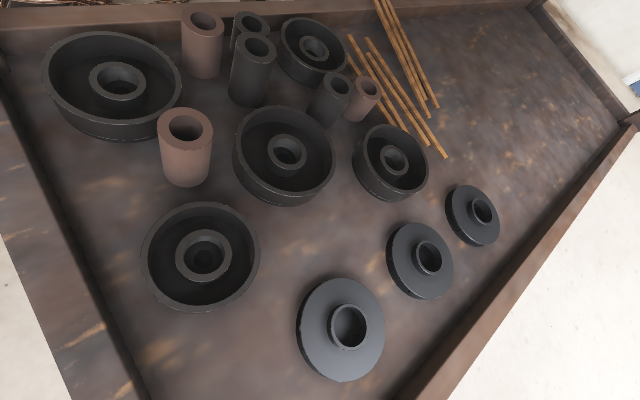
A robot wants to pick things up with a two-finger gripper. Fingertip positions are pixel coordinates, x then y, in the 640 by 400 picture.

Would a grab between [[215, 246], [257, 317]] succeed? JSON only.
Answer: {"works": true}

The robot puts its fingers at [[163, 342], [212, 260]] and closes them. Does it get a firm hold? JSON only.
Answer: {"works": false, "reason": "blocked"}

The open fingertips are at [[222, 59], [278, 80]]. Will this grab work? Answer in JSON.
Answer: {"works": true}

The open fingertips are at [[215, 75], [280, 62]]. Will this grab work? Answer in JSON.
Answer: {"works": true}

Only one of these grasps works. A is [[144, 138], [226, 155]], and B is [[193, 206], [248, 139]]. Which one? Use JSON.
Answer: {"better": "A", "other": "slips"}

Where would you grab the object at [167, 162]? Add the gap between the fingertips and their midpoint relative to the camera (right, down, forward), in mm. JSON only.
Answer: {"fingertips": [[145, 146], [224, 151]], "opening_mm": 62, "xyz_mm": [-115, -44, 247]}

